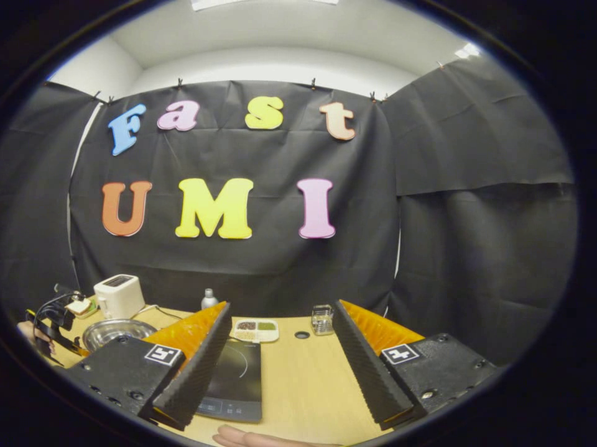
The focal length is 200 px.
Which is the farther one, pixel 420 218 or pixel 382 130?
pixel 382 130

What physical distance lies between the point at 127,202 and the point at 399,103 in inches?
61.89

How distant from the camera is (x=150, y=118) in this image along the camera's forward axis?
2.412 ft

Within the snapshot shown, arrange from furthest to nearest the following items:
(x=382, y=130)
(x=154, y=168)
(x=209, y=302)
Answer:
1. (x=382, y=130)
2. (x=154, y=168)
3. (x=209, y=302)

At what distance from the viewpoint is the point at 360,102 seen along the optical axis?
976mm

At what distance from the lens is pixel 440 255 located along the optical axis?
2.103ft

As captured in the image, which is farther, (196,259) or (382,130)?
(382,130)

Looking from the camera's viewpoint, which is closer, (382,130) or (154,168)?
(154,168)

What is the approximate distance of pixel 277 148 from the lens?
35.27 inches

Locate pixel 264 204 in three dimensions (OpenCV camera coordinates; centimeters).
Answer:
(-14.8, -9.5, 86.8)

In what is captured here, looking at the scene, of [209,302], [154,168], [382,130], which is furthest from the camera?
[382,130]

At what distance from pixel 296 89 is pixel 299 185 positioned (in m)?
0.704

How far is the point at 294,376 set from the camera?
0.371 meters

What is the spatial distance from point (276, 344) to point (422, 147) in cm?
107.5

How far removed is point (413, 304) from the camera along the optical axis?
730 mm

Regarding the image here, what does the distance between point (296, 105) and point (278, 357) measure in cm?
127.2

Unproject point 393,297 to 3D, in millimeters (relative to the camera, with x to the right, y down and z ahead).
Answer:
(491, 413, 865)

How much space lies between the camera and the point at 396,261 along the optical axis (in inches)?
35.41

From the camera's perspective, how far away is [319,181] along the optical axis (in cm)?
88.9

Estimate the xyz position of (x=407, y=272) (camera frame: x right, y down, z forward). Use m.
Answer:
(0.516, 0.253, 0.816)

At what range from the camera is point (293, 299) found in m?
0.866

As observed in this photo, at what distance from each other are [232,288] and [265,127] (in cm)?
89.3

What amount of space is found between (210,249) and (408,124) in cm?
119.7
